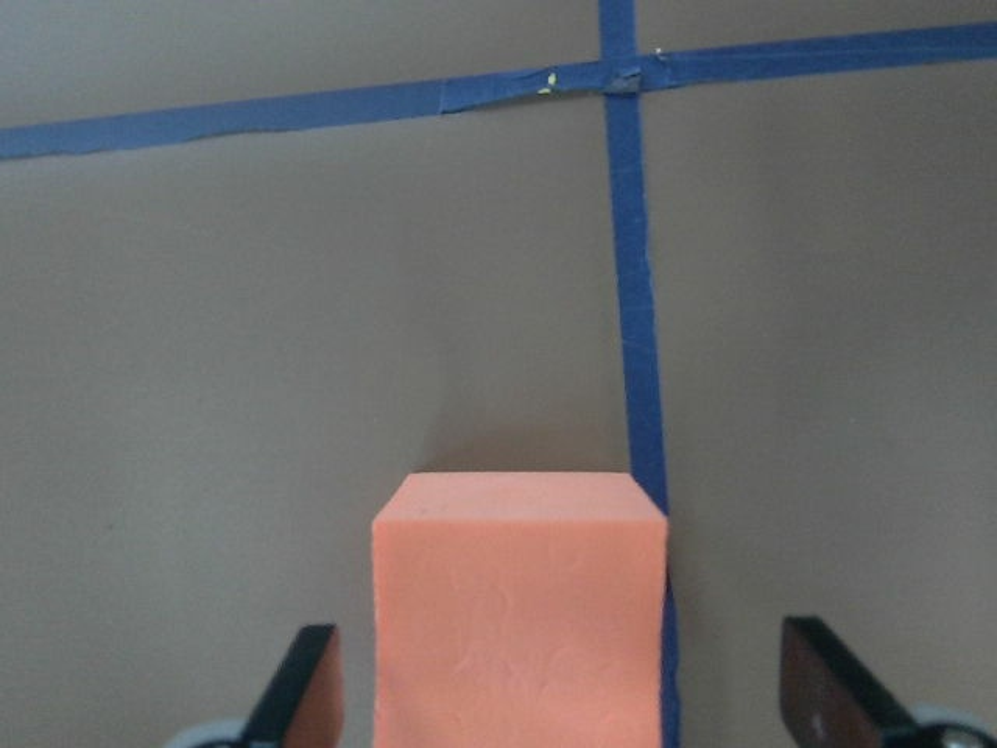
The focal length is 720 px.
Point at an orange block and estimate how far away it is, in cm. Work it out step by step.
Pixel: (521, 580)
Edges: (376, 610), (661, 610)
Size in pixels = 661 − 376 = 285 px
Actual size ≈ 5.8 cm
Distance = focal length × actual size ÷ size in pixels = 720 × 5.8 ÷ 285 = 14.7 cm
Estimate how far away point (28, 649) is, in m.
0.213
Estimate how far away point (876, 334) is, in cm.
20.2
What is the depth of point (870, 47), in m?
0.197
